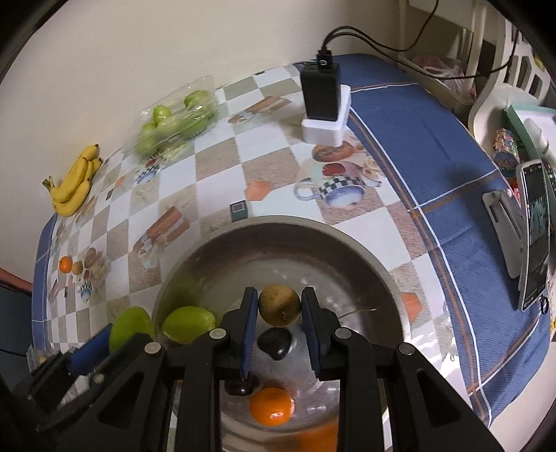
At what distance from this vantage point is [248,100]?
31.8cm

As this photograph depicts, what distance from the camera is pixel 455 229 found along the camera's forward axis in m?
0.17

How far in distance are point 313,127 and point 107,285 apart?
0.37 metres

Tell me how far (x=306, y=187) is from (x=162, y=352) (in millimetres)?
204

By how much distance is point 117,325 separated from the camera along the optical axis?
0.11 metres

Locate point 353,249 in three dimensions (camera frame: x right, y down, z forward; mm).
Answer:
(60, 8, 161)

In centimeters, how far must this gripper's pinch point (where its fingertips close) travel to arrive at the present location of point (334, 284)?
7.3

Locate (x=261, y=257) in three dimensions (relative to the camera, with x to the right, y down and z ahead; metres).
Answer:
(-0.015, 0.018, 0.206)

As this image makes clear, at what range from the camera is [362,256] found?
15.7 cm

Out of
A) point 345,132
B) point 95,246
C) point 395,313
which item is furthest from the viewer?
point 95,246

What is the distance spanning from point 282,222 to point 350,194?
3.33 inches

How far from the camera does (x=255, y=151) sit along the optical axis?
265mm

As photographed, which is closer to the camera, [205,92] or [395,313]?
[395,313]

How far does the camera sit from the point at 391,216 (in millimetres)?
194

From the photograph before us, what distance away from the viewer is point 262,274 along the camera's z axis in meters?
0.20

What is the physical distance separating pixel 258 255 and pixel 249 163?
0.12 metres

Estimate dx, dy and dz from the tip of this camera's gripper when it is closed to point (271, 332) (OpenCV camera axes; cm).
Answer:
(-0.6, 4.1, 3.5)

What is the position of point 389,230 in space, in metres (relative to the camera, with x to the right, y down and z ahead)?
(0.111, -0.008, 0.190)

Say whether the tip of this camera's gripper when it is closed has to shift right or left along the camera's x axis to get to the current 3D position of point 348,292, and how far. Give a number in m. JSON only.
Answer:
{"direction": "right", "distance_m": 0.062}

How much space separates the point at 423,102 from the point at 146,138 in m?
0.47

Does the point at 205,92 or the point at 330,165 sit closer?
the point at 330,165

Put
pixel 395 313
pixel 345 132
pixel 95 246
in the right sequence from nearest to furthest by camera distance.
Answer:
pixel 395 313, pixel 345 132, pixel 95 246

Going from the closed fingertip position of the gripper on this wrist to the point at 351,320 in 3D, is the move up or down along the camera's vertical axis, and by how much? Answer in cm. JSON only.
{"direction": "down", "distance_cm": 3.4}

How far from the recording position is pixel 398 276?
17.3 cm

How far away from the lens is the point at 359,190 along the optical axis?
0.21 metres

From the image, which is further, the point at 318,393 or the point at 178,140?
the point at 178,140

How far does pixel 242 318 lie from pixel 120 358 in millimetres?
80
